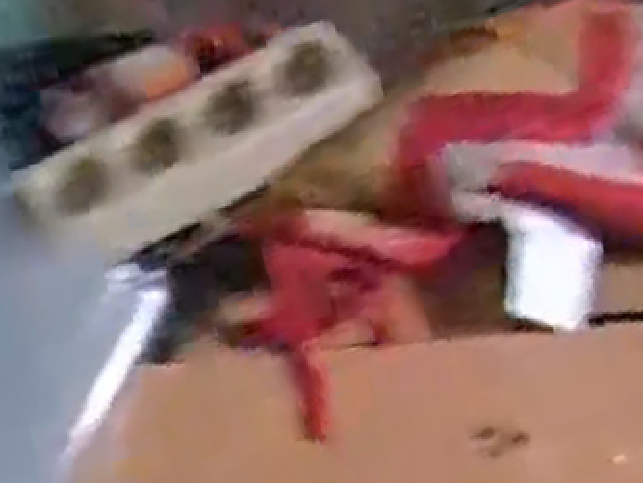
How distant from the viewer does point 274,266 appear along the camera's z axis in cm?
70.9

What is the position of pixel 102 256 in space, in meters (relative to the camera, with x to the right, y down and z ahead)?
(-0.111, 0.008, 0.723)

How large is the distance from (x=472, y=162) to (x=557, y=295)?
78 mm

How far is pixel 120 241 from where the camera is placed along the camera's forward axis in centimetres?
72.7

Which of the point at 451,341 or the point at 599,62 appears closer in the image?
the point at 451,341

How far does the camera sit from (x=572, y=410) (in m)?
0.69

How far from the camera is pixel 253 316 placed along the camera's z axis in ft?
2.31

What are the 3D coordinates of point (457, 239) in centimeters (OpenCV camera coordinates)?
(6.7, -0.1, 72.2)

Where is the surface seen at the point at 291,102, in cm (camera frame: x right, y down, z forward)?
(-1.6, -7.2, 75.5)

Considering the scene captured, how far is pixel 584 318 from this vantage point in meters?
0.72

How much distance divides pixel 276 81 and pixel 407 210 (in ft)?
0.34

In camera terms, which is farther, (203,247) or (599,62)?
(599,62)

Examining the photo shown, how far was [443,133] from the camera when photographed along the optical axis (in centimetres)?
73.0

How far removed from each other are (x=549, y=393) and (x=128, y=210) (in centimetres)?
22.9

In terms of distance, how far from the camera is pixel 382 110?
2.421 ft

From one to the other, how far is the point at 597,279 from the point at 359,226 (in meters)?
0.12

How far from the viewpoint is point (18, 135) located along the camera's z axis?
2.390 feet

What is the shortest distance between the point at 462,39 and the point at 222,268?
20.7cm

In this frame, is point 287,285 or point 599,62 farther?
point 599,62

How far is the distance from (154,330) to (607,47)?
0.28 metres

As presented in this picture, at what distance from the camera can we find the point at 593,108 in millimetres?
782
